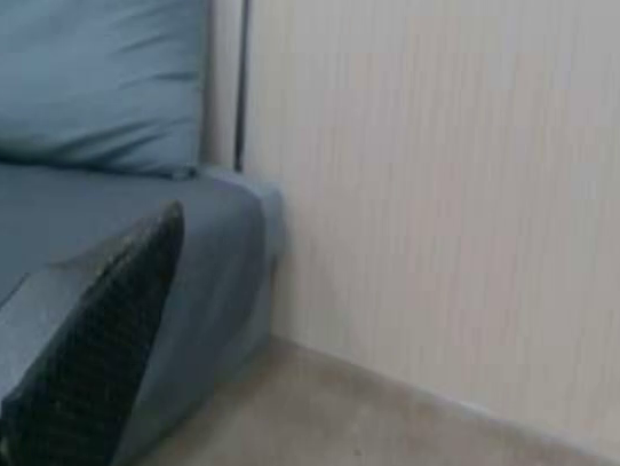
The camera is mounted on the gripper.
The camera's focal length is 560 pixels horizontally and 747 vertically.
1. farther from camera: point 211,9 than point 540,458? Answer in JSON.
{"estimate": true}
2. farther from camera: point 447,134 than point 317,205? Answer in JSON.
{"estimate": false}
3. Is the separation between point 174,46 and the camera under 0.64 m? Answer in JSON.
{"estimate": false}
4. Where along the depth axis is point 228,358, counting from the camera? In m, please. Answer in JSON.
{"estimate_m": 1.172}
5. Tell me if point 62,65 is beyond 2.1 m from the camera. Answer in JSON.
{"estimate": false}
